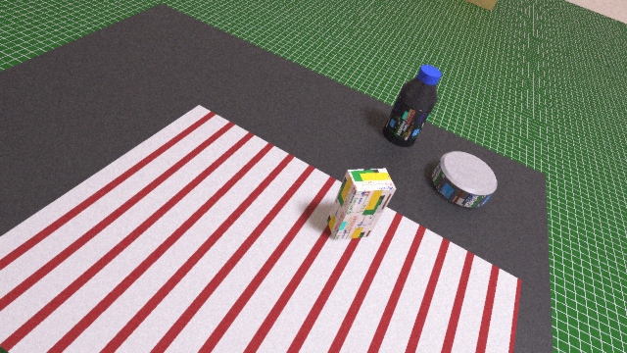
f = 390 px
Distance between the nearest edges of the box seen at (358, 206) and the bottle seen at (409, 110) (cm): 17.0 cm
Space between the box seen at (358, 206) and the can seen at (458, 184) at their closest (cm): 13.7 cm
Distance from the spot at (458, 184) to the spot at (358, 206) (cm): 18.6 cm
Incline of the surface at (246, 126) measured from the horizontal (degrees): 1 degree
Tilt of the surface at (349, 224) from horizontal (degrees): 90 degrees
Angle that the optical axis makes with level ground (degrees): 44 degrees
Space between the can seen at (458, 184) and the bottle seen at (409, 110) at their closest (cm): 5.3 cm
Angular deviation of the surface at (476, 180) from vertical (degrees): 90 degrees
